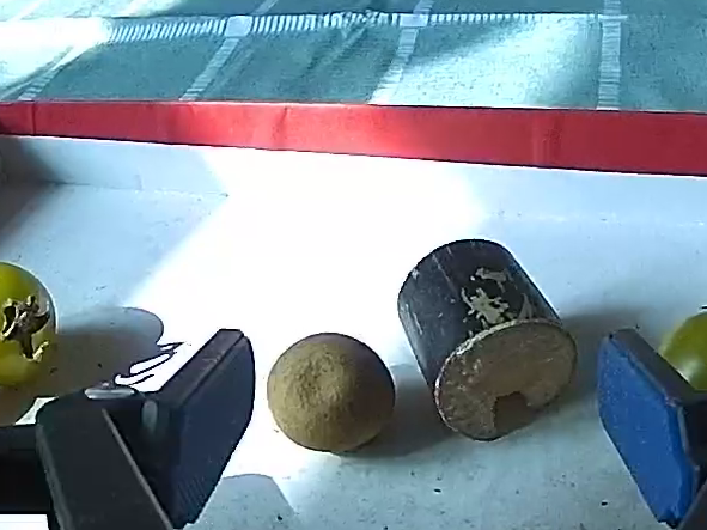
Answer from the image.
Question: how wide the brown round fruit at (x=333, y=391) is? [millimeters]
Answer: About 28 millimeters.

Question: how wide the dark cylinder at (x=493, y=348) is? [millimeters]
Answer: About 32 millimeters.

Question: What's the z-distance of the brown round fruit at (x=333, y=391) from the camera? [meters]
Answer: About 0.192 meters.

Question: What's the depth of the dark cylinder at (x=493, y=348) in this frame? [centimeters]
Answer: About 19.0 centimeters.

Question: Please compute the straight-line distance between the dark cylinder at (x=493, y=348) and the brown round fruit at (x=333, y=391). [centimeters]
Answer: About 3.7 centimeters.

